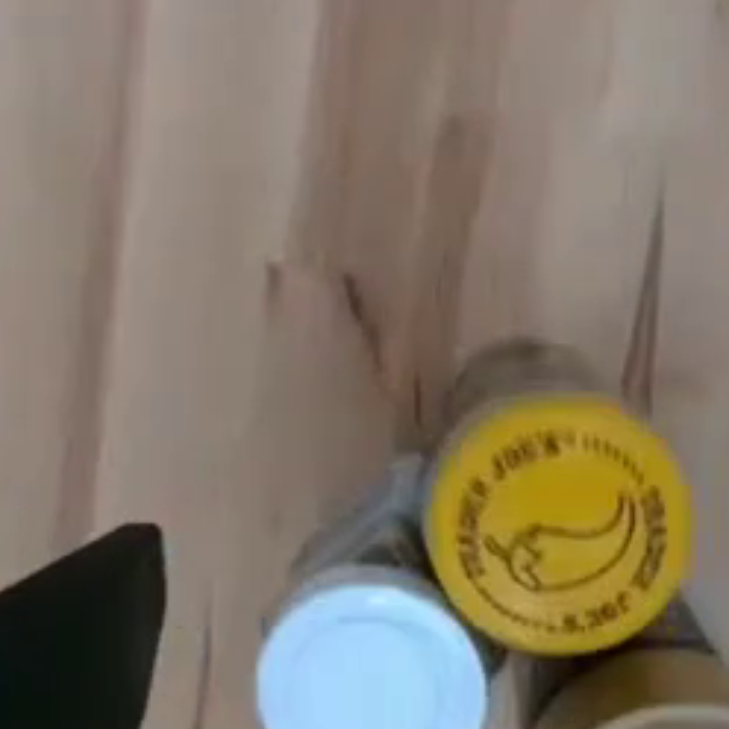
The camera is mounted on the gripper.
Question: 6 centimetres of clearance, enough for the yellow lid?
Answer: yes

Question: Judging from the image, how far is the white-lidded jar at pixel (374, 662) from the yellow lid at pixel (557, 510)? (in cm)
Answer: Best guess: 4.6 centimetres.

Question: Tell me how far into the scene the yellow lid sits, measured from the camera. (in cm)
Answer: It's roughly 17.2 centimetres from the lens.

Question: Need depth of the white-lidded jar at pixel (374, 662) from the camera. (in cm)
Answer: That's 18.1 centimetres.

